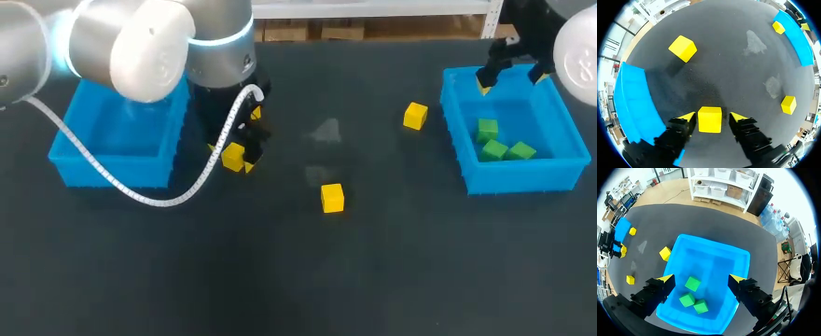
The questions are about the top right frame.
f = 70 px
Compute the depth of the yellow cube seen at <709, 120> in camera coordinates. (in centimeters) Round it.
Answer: About 8cm.
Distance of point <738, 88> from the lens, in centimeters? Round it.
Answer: It's about 11cm away.
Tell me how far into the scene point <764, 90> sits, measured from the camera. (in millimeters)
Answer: It's about 112mm away.
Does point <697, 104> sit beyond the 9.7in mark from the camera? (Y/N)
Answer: N
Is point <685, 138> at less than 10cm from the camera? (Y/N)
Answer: Y
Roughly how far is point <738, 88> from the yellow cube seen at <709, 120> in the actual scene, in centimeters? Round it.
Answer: About 7cm apart.
